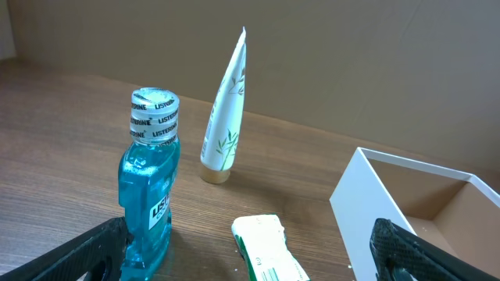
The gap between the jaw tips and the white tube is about 23.3 centimeters.
